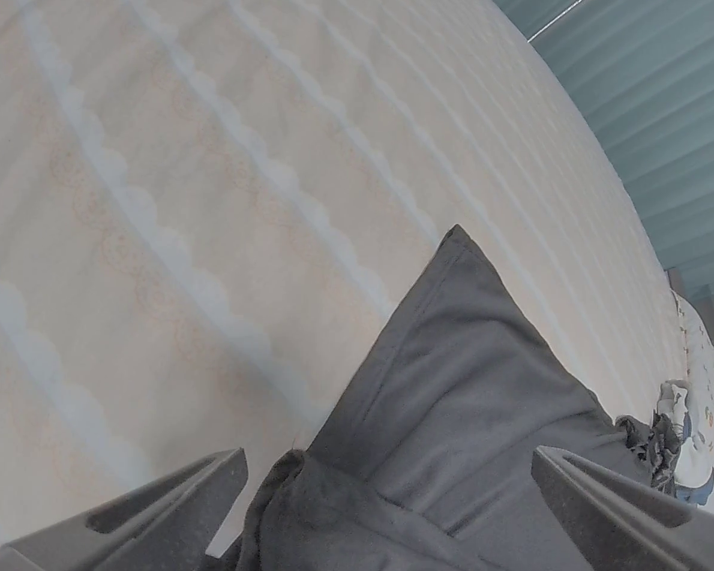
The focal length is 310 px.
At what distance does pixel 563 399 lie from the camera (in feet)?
0.774

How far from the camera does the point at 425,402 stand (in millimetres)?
170

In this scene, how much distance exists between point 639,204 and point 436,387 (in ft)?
5.568

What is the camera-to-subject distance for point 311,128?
20.7 cm

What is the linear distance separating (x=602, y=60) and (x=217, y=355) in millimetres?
1648

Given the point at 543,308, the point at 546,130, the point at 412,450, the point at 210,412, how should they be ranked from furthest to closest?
the point at 546,130 → the point at 543,308 → the point at 412,450 → the point at 210,412

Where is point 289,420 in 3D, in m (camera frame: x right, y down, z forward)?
(-0.034, 0.065, 0.143)

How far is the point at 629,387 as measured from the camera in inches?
15.13

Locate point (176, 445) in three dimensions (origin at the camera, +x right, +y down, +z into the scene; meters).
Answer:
(-0.079, 0.067, 0.115)

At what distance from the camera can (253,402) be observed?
13.7cm

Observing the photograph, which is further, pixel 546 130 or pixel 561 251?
pixel 546 130

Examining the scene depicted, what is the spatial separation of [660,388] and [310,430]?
84.2 centimetres

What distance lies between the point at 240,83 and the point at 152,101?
0.061 m

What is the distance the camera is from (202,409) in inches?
4.95

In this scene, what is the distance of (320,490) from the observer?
0.128 metres

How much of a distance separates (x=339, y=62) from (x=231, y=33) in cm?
9.5

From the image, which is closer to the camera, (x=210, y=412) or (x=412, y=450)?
(x=210, y=412)

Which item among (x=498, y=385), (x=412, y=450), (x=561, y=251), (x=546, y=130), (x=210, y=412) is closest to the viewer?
(x=210, y=412)

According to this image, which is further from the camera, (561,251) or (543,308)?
(561,251)

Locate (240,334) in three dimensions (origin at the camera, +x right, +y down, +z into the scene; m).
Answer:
(-0.056, 0.023, 0.145)

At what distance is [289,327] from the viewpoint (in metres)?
0.158

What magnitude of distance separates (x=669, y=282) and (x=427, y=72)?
1.784 metres

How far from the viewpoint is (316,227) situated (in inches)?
7.27
